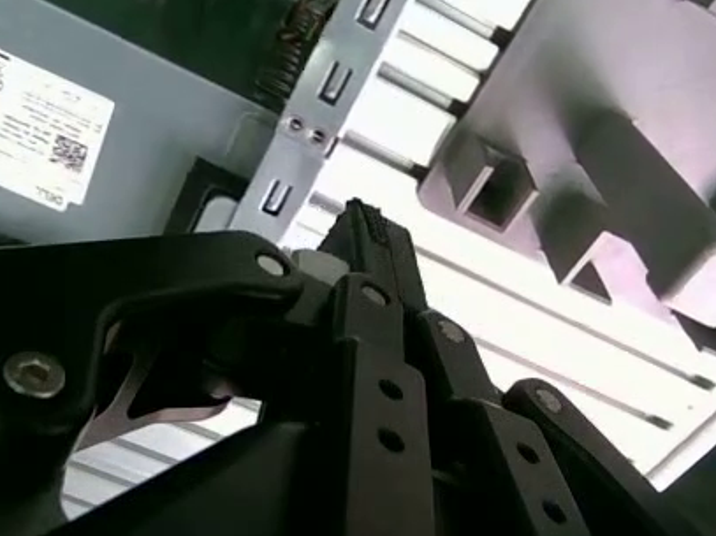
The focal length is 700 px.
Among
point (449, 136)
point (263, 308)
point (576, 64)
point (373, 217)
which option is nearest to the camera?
point (263, 308)

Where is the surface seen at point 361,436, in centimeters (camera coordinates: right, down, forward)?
(0.0, 2.0, 8.4)

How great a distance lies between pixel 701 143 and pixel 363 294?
0.303 m

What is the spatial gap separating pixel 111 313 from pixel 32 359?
0.58 inches

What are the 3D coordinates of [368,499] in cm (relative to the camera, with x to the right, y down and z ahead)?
(0.1, 2.5, 7.4)

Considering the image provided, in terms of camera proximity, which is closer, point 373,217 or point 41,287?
point 41,287

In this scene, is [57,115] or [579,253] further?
[579,253]

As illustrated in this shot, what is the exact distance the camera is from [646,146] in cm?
32.7

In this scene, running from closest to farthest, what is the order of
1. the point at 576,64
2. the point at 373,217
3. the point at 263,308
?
the point at 263,308 → the point at 373,217 → the point at 576,64

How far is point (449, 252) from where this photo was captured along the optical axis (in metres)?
0.404

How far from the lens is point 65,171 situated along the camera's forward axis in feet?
0.692

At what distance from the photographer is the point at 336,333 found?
109 mm

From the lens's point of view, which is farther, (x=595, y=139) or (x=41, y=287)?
(x=595, y=139)

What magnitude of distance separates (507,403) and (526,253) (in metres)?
0.285

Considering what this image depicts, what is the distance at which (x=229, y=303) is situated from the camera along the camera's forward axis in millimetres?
108

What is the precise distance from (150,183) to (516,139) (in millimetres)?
212

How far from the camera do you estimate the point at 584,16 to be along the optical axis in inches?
13.09

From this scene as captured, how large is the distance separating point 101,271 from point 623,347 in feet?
1.320

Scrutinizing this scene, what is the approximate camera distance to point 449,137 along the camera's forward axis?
0.366 metres

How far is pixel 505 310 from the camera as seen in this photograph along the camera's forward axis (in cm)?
42.6

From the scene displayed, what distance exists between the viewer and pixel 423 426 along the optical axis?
93 millimetres

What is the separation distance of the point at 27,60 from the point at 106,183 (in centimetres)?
4.1

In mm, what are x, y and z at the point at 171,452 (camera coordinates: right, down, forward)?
(-127, 126, 464)
